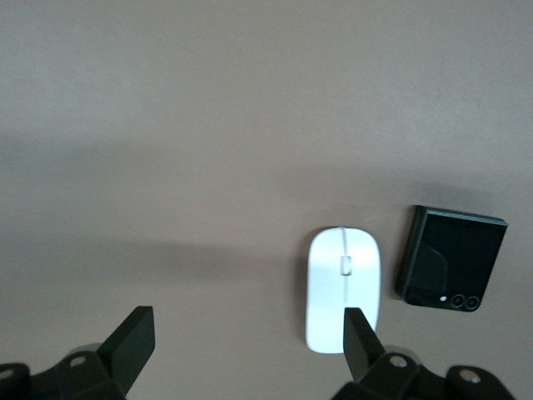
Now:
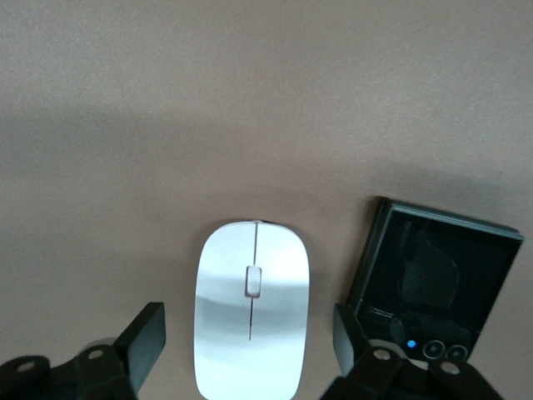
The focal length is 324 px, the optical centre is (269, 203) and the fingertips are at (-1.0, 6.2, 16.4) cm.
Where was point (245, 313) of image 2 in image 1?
[341, 287]
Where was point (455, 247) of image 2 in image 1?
[466, 233]
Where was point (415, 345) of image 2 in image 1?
[446, 299]
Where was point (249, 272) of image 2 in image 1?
[343, 260]
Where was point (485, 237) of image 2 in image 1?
[483, 226]
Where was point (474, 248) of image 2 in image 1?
[477, 233]
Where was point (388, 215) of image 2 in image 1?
[425, 216]
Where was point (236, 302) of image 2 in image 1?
[334, 280]
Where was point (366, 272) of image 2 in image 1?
[411, 254]
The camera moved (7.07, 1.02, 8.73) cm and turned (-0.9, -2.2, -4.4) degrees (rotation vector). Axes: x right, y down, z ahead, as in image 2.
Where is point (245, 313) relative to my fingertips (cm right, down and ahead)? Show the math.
Same point in image 1: (341, 287)
Lens distortion: small
Without the rotation = (341, 287) rotated by (0.9, 2.2, 4.4) degrees = (347, 288)
Parallax in x = 347 - 245 = 102 px
Pixels from centre = 347 - 269 = 78 px
Depth = (focal length * move right - pixels from centre * move ahead) / parallax = (324 * 7.07 - 78 * 8.73) / 102 = (2290.68 - 680.94) / 102 = 1609.74 / 102 = 15.8 cm
Right of the camera = (x - centre x) * depth / focal length = (245 - 269) * 15.8 / 324 = -1.2 cm
Down from the camera = (y - centre y) * depth / focal length = (313 - 203) * 15.8 / 324 = 5.4 cm
Offset = (right, down, depth) - fingertips = (-1.2, 5.4, 15.8) - (-1.0, 6.2, 16.4) = (-0.2, -0.8, -0.6) cm
Would closing now pinch that exact spot? yes
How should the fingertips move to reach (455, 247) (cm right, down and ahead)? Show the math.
Same point in image 1: (466, 233)
Lens distortion: small, but the parallax is too slight for a reliable depth
Depth ~ 16.2 cm
Right of the camera = (x - centre x) * depth / focal length = (455 - 269) * 16.2 / 324 = 9.3 cm
Down from the camera = (y - centre y) * depth / focal length = (247 - 203) * 16.2 / 324 = 2.2 cm
Offset = (right, down, depth) - fingertips = (9.3, 2.2, 16.2) - (-1.0, 6.2, 16.4) = (10.3, -4.0, -0.2) cm
Would closing now pinch that exact spot? no
